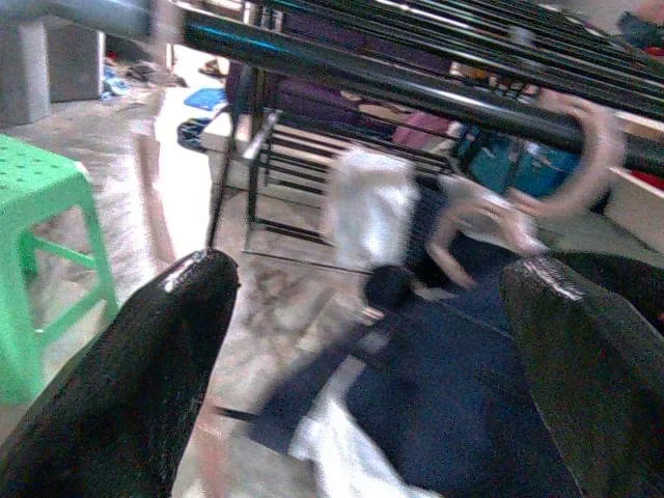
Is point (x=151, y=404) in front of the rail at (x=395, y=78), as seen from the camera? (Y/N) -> Y.
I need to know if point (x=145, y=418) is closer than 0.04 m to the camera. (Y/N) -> N.
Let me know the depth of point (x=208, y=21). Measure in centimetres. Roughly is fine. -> Around 18 cm.
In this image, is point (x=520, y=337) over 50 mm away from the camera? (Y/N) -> Y.
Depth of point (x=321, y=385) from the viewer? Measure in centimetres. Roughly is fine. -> Around 28 cm.
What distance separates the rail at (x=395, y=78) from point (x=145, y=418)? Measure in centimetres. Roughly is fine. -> Around 17 cm.
